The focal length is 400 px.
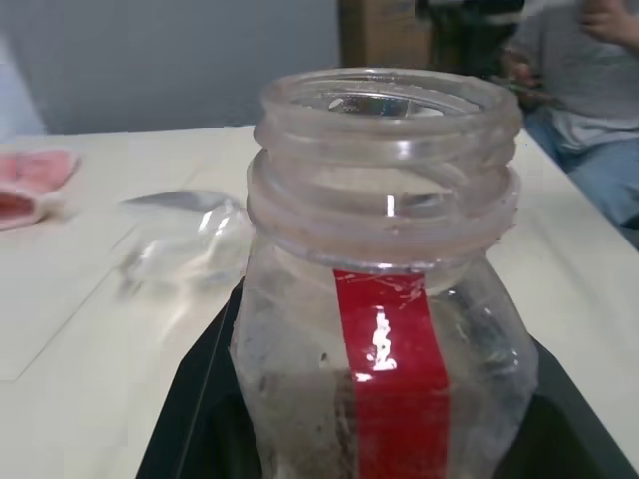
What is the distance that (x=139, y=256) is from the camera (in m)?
0.32

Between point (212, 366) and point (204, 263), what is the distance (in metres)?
0.25

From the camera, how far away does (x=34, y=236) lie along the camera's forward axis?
1.249 feet

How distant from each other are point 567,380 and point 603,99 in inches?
44.07

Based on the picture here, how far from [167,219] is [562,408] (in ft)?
0.93

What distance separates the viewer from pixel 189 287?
0.29 metres

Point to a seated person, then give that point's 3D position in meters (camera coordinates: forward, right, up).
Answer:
[589, 81], at (0.921, 0.629, 0.376)

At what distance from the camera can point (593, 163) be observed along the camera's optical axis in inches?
36.57

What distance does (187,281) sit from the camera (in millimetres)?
298

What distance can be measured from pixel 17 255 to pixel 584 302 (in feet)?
1.50

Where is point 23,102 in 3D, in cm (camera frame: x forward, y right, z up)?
(70.7, -54.4, 25.2)

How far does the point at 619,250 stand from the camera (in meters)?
0.29

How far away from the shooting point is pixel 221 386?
0.202 feet

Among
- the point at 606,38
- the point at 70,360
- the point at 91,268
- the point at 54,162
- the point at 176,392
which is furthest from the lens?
the point at 606,38

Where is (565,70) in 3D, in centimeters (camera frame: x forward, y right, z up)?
(92.5, 57.6, 40.4)

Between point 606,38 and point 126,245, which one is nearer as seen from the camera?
point 126,245

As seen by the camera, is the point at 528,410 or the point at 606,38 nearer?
the point at 528,410

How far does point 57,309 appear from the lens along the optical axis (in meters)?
0.28
